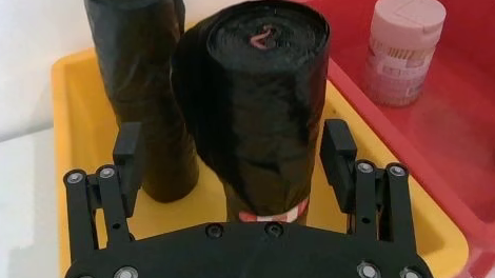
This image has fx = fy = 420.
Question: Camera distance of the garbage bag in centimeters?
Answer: Maybe 14.5 cm.

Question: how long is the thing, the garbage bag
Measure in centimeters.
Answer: close to 8.6 cm

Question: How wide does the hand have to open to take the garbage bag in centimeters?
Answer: Best guess: 5.7 cm.

